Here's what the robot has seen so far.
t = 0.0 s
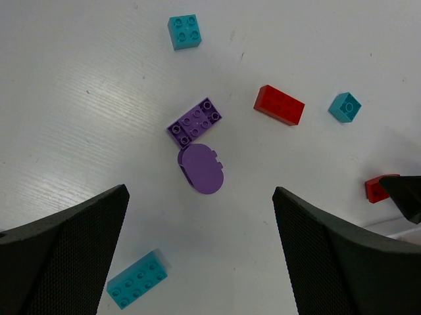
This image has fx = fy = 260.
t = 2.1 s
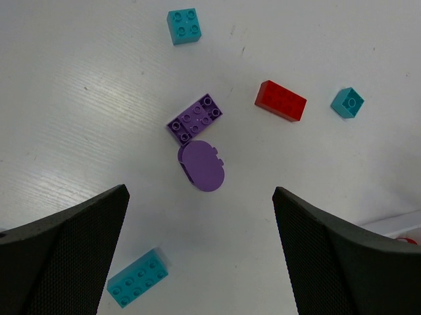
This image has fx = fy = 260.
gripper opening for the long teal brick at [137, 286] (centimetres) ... 3.5
